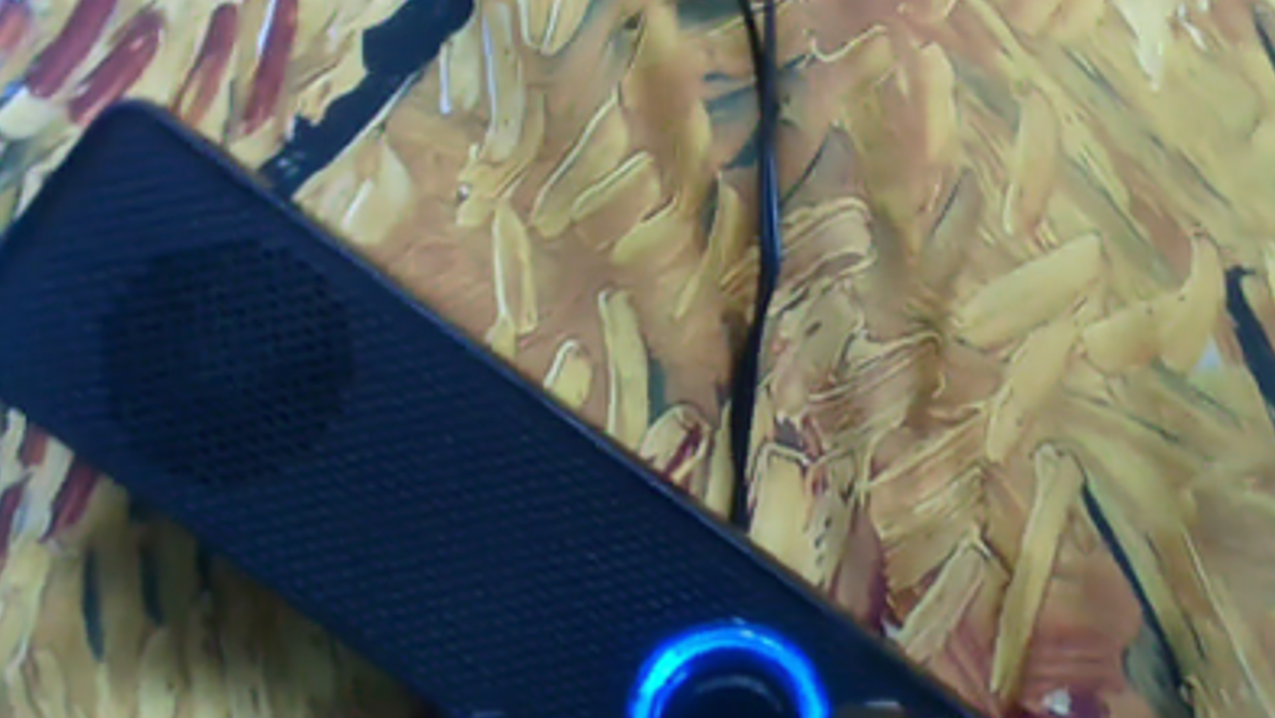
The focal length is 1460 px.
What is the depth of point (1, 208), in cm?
30.8
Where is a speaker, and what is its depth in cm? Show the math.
Pixel: (192, 337)
Opposite edges: (361, 652), (547, 400)
Size in the image = √((547 - 361)² + (652 - 400)²) = 313 px
Physical size ≈ 5.7 cm
Distance = focal length × physical size / size in the image = 1460 × 5.7 / 313 = 26.6 cm
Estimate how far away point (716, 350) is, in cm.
32.8
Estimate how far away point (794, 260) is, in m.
0.33
